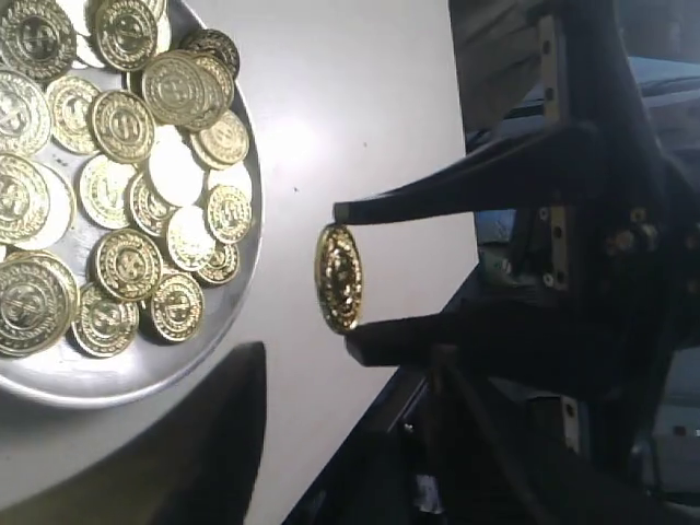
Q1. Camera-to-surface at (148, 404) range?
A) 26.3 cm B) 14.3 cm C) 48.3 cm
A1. A

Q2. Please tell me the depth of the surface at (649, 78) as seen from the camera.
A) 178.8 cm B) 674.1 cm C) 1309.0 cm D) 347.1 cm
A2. A

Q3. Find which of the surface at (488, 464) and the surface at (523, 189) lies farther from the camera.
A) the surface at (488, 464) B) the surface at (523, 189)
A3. B

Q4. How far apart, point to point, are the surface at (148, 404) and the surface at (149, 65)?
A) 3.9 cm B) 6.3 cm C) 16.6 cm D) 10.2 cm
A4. C

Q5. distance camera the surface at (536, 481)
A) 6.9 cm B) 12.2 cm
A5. A

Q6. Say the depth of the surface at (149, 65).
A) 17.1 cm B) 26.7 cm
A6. B

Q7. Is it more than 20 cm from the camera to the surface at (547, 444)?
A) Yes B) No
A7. B

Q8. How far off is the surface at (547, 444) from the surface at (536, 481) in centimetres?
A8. 1.2 cm

